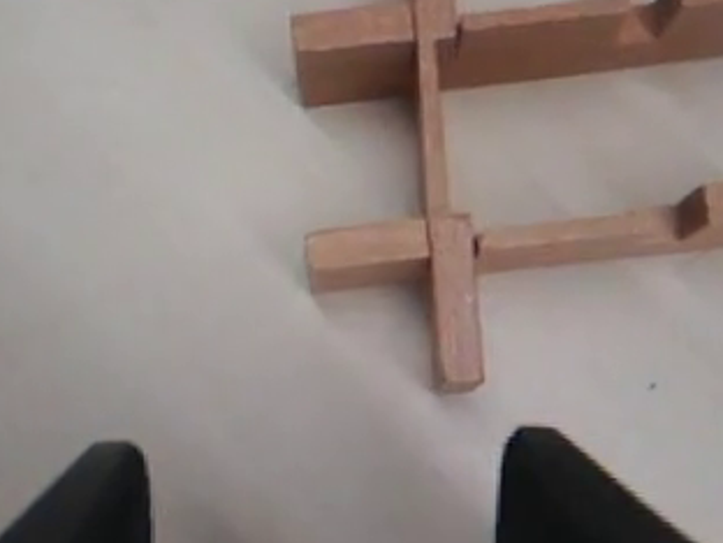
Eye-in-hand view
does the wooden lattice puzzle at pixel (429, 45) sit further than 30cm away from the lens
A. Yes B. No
B

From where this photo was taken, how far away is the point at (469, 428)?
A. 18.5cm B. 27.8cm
A

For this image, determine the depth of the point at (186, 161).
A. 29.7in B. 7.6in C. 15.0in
B

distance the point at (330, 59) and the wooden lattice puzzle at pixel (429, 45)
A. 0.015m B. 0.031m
A

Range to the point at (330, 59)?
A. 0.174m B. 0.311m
A

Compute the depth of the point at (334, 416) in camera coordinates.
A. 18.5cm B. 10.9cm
A

